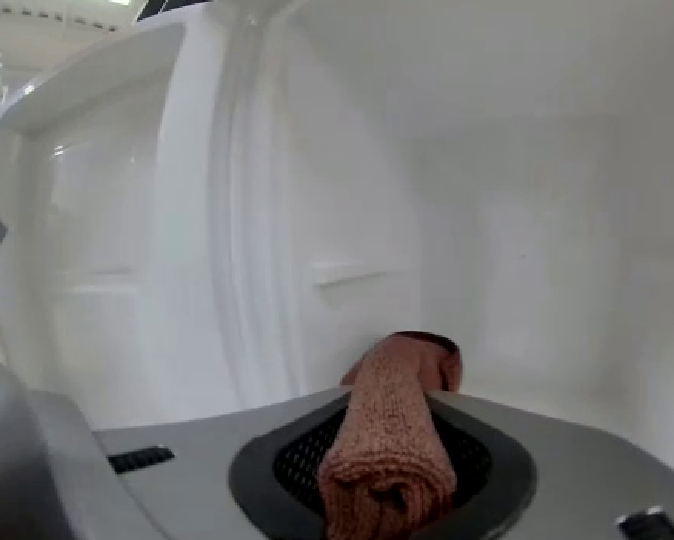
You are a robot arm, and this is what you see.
I want to know how far the rolled reddish-brown cloth located at (x=387, y=445) is from the camera.
[A] 3 centimeters
[B] 8 centimeters
[C] 5 centimeters
[D] 2 centimeters
[C] 5 centimeters
Depth to the spot at (x=443, y=239), please.
[A] 42 centimeters
[B] 10 centimeters
[C] 20 centimeters
[D] 88 centimeters
[C] 20 centimeters
How far back from the lens is the spot at (x=551, y=134)?
[A] 27 centimeters
[B] 116 centimeters
[C] 56 centimeters
[D] 13 centimeters
[D] 13 centimeters
Find the depth of the spot at (x=271, y=120).
[A] 10 centimeters
[B] 34 centimeters
[C] 5 centimeters
[D] 19 centimeters
[A] 10 centimeters
Report the point-to-point distance between the rolled reddish-brown cloth located at (x=387, y=445) and the spot at (x=551, y=134).
[A] 52 centimeters
[B] 36 centimeters
[C] 25 centimeters
[C] 25 centimeters
The spot at (x=388, y=103) is less than 8 centimeters from camera, true?
[A] No
[B] Yes
[A] No
Not the pixel distance, the real one: how far is the spot at (x=294, y=190) from the spot at (x=271, y=120)?
[A] 4 centimeters
[B] 2 centimeters
[A] 4 centimeters
